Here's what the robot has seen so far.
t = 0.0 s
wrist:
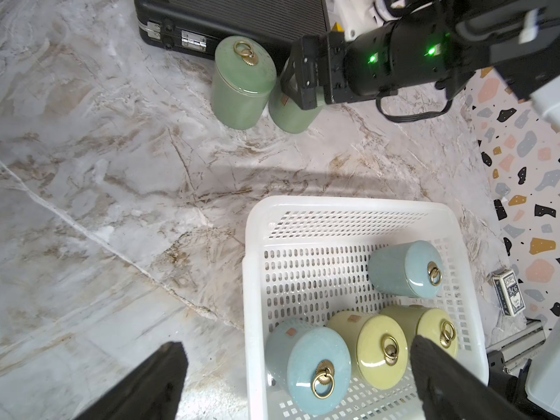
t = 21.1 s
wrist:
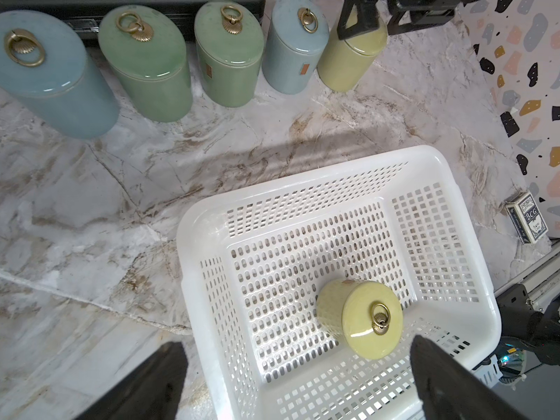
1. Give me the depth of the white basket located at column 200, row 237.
Maybe 223 mm.
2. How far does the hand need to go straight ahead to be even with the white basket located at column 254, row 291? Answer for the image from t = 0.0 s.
Something like 112 mm.
